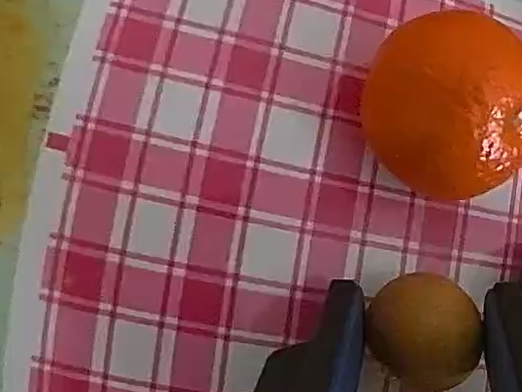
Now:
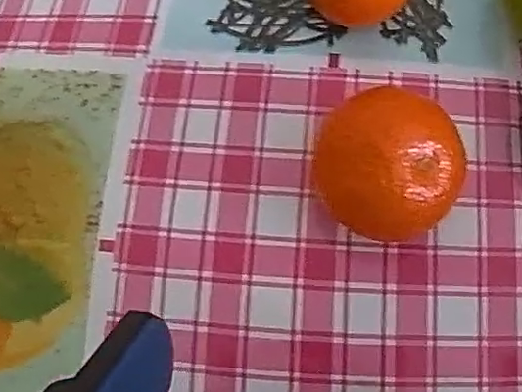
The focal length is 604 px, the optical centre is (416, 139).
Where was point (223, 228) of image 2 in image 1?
[220, 142]
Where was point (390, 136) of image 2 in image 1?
[489, 78]
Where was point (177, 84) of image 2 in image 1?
out of view
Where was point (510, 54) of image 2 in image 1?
out of view
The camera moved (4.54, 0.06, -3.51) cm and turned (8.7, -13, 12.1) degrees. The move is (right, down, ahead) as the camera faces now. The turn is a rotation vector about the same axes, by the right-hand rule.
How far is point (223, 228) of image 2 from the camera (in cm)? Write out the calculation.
Same point in image 1: (220, 142)
Lens distortion: too large to triangulate
Estimated depth ≈ 16.8 cm
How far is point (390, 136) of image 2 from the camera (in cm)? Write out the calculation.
Same point in image 1: (489, 78)
Lens distortion: small
Corrected for the turn = (489, 78) rotated by (-8.7, 13, -12.1) degrees = (627, 139)
Disparity in x = 627 - 390 = 237 px
Pixels from centre = 627 - 416 = 211 px
Depth = (focal length * move right - pixels from centre * move ahead) / disparity = (604 * 4.54 - 211 * (-3.51)) / 237 = (2742.16 - (-740.61)) / 237 = 3482.77 / 237 = 14.7 cm
